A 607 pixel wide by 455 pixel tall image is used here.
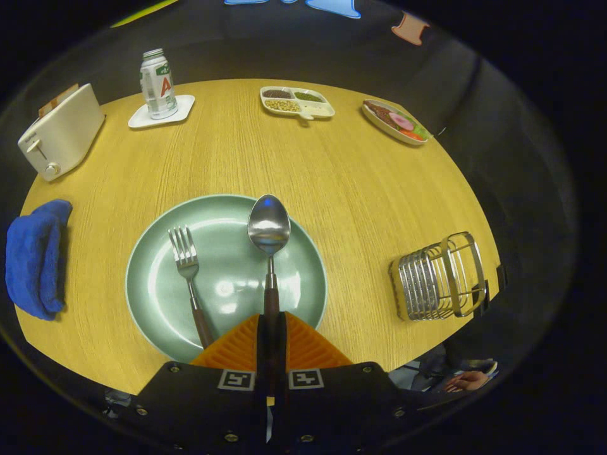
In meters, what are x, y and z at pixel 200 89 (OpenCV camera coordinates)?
(-0.260, -0.442, 0.374)

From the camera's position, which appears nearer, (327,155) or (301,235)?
(301,235)

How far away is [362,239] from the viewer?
27.7cm

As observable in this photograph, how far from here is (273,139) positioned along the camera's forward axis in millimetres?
320

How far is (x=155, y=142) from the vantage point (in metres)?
0.263

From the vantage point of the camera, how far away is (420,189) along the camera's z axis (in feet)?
1.218

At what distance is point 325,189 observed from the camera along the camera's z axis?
0.977ft

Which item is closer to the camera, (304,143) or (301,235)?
(301,235)

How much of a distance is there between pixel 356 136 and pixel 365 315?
393mm

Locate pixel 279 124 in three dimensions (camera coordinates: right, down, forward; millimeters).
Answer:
(-39, -228, 346)

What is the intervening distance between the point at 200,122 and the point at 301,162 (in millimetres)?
222

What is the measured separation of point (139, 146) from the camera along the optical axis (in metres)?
0.251

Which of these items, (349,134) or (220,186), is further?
(349,134)

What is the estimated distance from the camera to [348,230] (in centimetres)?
27.7

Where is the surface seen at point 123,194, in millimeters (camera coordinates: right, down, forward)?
(-265, -60, 211)

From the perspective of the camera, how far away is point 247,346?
85 mm

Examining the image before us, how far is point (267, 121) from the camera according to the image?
1.129ft

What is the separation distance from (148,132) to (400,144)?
58.1 centimetres

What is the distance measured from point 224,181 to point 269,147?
0.106m

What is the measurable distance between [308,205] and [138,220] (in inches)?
9.31

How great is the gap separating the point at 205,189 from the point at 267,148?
0.129m
